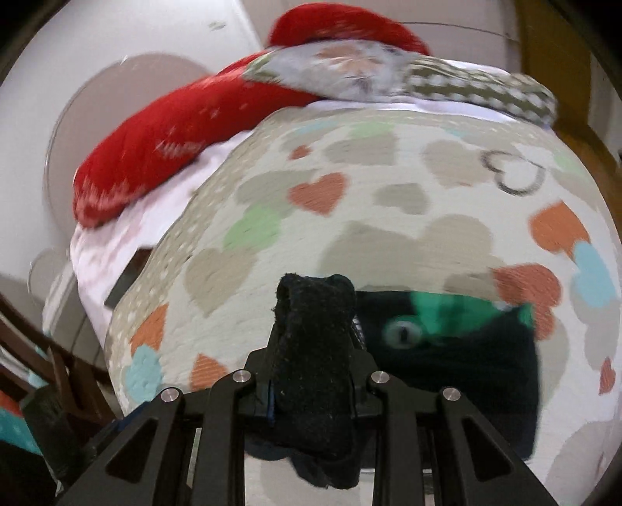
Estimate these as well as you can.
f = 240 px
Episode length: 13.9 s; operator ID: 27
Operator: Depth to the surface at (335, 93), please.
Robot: 50.0 cm.
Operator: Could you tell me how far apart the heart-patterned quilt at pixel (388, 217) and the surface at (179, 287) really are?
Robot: 30.8 cm.
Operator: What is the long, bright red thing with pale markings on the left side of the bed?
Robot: A red pillow or cushion
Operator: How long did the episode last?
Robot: The episode lasted 13.9 seconds.
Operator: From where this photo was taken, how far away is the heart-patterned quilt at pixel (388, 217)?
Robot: 27.1 cm.
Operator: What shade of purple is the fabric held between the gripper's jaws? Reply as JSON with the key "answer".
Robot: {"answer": "It isn't purple; the fabric in the jaws is black."}
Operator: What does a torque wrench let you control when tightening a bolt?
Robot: It lets you control how much turning force is applied to the bolt.
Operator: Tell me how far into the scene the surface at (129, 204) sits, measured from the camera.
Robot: 63.5 cm.
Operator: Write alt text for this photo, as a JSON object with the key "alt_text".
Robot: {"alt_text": "A black gripper holds dark fabric above a bed with a heart-patterned cover and several pillows."}
